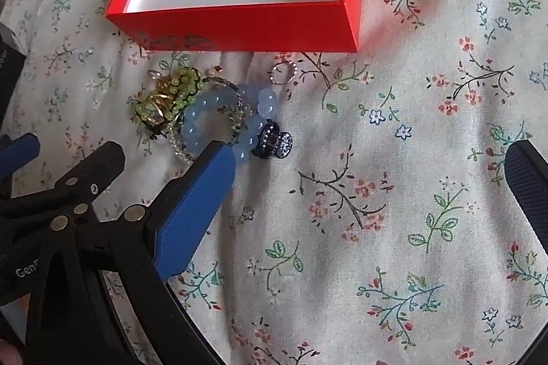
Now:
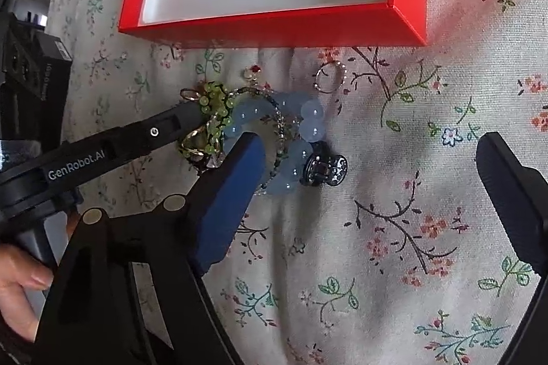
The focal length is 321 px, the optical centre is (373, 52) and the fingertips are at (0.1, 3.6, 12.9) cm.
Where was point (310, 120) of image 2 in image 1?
[266, 102]
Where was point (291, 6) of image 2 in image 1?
[264, 1]
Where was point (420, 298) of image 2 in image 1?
[359, 253]
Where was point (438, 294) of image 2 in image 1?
[374, 249]
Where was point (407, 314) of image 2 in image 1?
[348, 272]
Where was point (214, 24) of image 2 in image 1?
[196, 13]
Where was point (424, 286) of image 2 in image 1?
[361, 241]
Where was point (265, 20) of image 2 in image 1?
[240, 11]
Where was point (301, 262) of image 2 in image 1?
[250, 229]
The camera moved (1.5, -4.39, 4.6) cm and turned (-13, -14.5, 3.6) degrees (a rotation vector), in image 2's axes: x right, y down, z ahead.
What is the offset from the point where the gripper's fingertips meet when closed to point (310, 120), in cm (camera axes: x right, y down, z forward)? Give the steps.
Match in image 1: (266, 102)
Lens distortion: small
Corrected for the turn = (266, 102) rotated by (13, 14.5, -3.6) degrees = (353, 32)
Disparity in y = 32 − 120 = -88 px
Pixels from centre = 32 − 52 = -20 px
Depth = (focal length × move down − pixels from centre × move ahead) / disparity = (321 × (-4.39) − (-20) × 4.6) / (-88) = (-1409.19 − (-92)) / (-88) = -1317.19 / (-88) = 15.0 cm
Right of the camera = (x − centre x) × depth / focal length = (310 − 373) × 15.0 / 321 = -2.9 cm
Down from the camera = (y − centre y) × depth / focal length = (120 − 52) × 15.0 / 321 = 3.2 cm
From the fingertips = (right, down, depth) − fingertips = (-2.9, 3.2, 15.0) − (0.1, 3.6, 12.9) = (-3.0, -0.4, 2.1) cm
Would closing now pinch that exact spot? no
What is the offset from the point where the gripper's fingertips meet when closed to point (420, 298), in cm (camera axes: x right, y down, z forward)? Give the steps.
Match in image 1: (359, 253)
Lens distortion: too large to triangulate
Estimated depth ≈ 11.7 cm
Right of the camera ≈ 2.2 cm
Down from the camera ≈ 11.6 cm
From the fingertips = (right, down, depth) − fingertips = (2.2, 11.6, 11.7) − (0.1, 3.6, 12.9) = (2.1, 8.0, -1.2) cm
Would closing now pinch that exact spot? no
